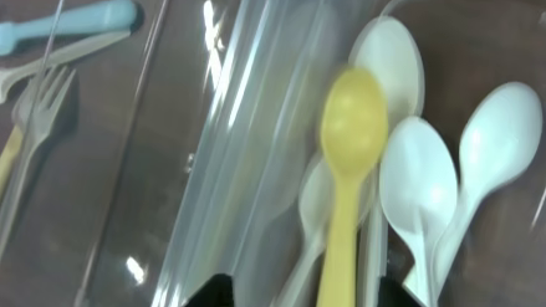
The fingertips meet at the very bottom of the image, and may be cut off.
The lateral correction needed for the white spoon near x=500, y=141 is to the right.
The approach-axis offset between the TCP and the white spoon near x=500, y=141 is 4.3 in.
